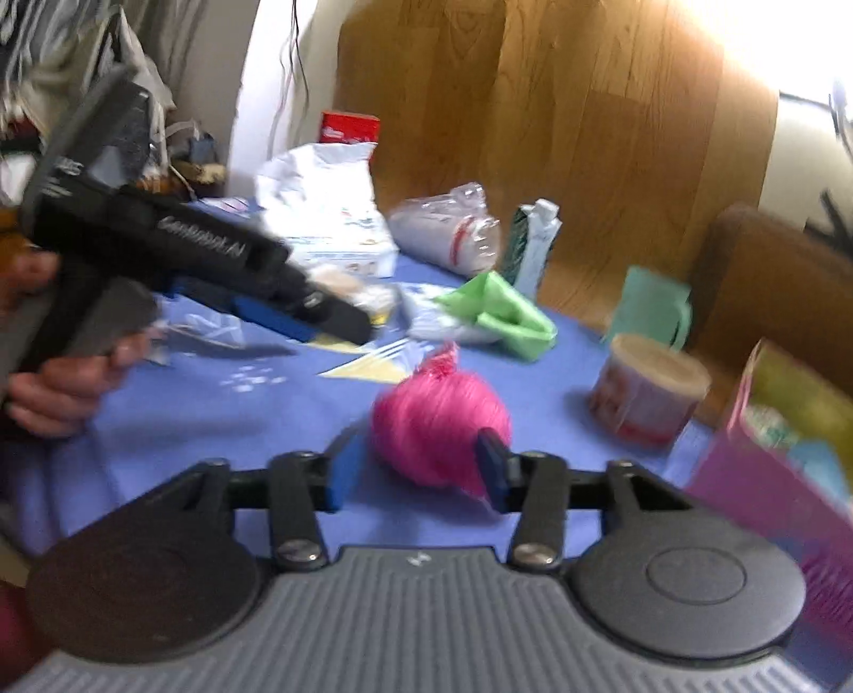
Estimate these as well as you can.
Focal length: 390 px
* **farther from viewpoint the mint mug at <653, 309> vs the green cloth at <487, 301>:** The mint mug
* **width of the green cloth at <487, 301> in scene:** 4 centimeters
* **the green cloth at <487, 301> span:** 10 centimeters
* **viewer distance to the white tissue pack at <315, 191>:** 36 centimeters
